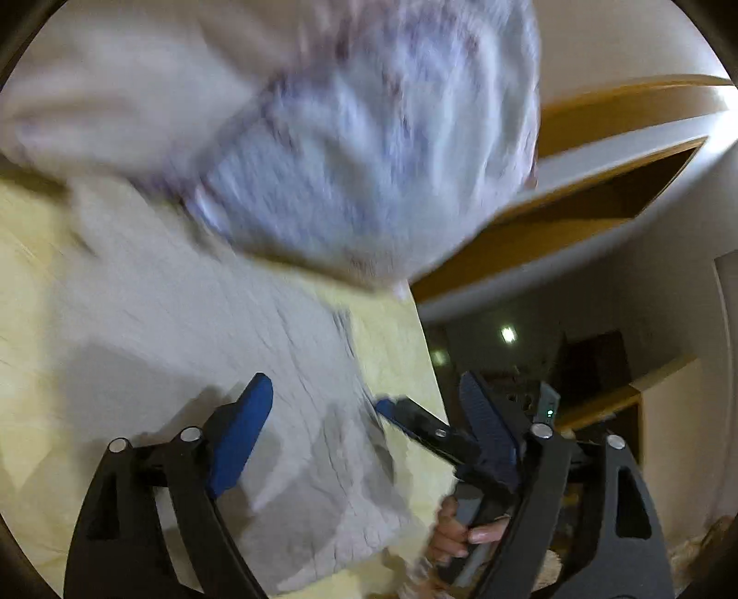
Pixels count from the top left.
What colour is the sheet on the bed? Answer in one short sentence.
The sheet is pale yellow.

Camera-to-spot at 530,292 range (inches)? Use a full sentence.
The range from the camera to the spot at 530,292 is 91.6 in.

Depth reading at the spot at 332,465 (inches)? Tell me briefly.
The spot at 332,465 sits 9.5 in from the camera.

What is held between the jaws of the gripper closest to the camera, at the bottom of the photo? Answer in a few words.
Nothing

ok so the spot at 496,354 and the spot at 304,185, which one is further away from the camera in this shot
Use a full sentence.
Of the spot at 496,354 and the spot at 304,185, the camera is farther from the spot at 496,354.

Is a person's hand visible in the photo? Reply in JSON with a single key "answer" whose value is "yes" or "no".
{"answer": "yes"}

